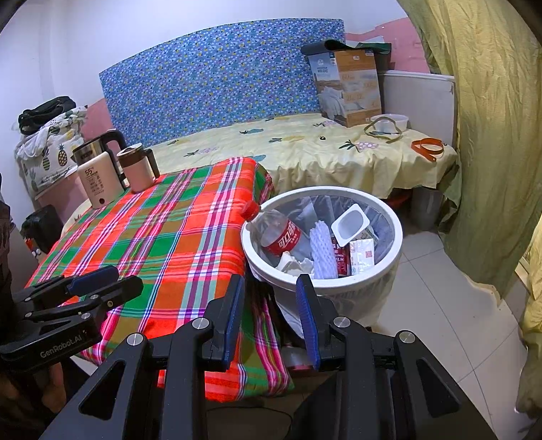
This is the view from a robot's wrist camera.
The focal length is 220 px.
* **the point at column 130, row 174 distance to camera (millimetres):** 540
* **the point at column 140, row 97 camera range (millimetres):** 1264
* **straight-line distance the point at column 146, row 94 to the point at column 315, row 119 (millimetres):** 1270
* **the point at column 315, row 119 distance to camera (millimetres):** 1400
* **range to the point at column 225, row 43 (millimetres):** 1168
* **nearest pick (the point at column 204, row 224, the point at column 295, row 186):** point at column 204, row 224
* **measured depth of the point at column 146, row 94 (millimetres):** 1263
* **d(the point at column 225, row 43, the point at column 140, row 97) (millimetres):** 752
